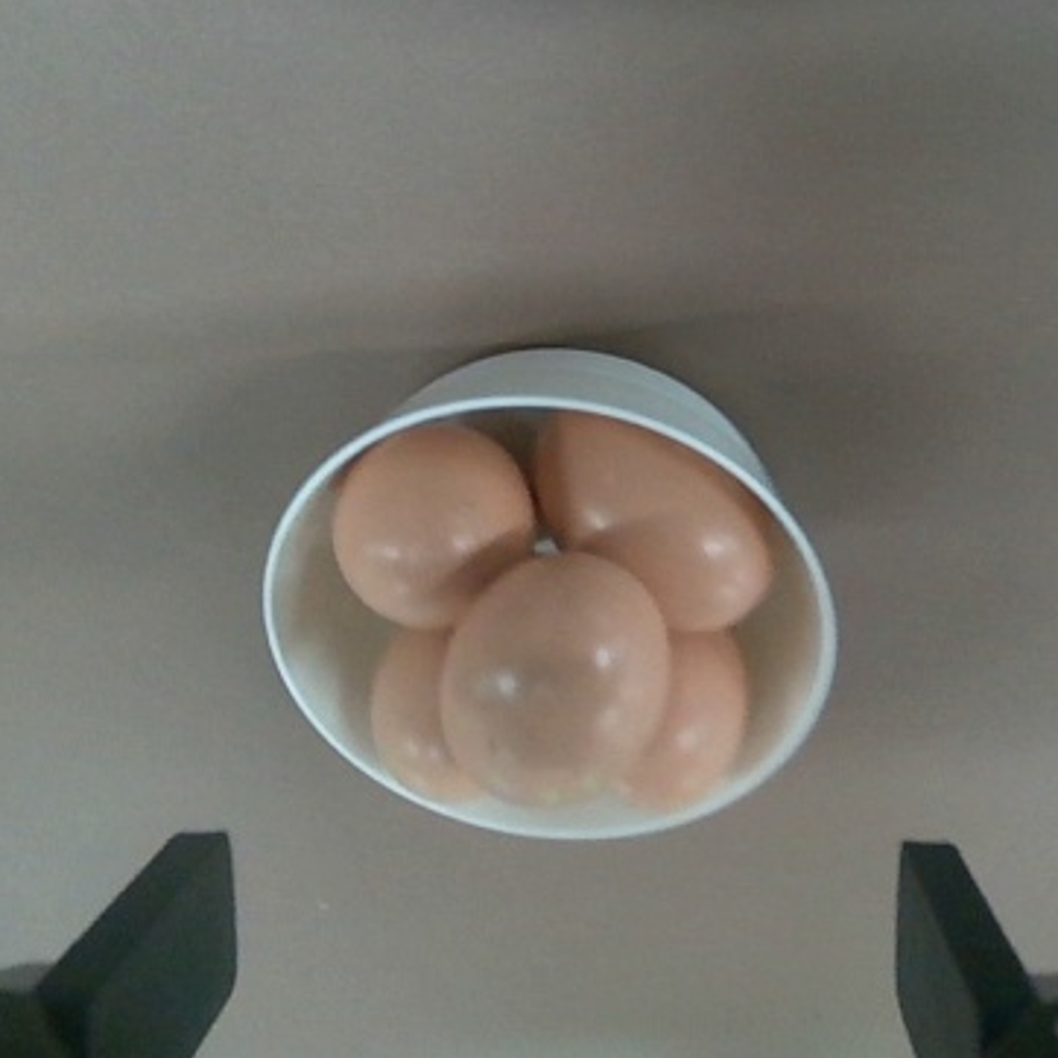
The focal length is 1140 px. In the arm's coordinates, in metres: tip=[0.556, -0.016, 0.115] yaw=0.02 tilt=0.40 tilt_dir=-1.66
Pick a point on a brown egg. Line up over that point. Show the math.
Brown egg: pixel (556, 679)
Where the gripper would land: (601, 640)
Error right in the image ≈ -0.008 m
Error up in the image ≈ -0.005 m
Image right, in the arm's axes = (cos(yaw), sin(yaw)) = (cos(0.02), sin(0.02)) = (1.000, 0.020)
Image up, in the arm's axes = (-sin(yaw), cos(yaw)) = (-0.020, 1.000)
Move = error right × image right + error up × image up = -0.008 × (1.000, 0.020) + (-0.005) × (-0.020, 1.000) = (-0.008, -0.005) m
New position = tip + move = (0.556, -0.016) + (-0.008, -0.005) = (0.548, -0.021) m
Length of the move = √((-0.008)² + (-0.005)²) = 0.009 m
Already lined up (within 0.02 m)? 0.009 < 0.02, so yes
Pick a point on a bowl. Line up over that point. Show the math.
Bowl: pixel (328, 641)
Where the gripper would land: (601, 640)
Error right in the image ≈ -0.066 m
Error up in the image ≈ -0.029 m
Image right, in the arm's axes = (cos(yaw), sin(yaw)) = (cos(0.02), sin(0.02)) = (1.000, 0.020)
Image up, in the arm's axes = (-sin(yaw), cos(yaw)) = (-0.020, 1.000)
Move = error right × image right + error up × image up = -0.066 × (1.000, 0.020) + (-0.029) × (-0.020, 1.000) = (-0.065, -0.030) m
New position = tip + move = (0.556, -0.016) + (-0.065, -0.030) = (0.491, -0.046) m
Length of the move = √((-0.065)² + (-0.030)²) = 0.072 m
Already lined up (within 0.02 m)? 0.072 ≥ 0.02, so no
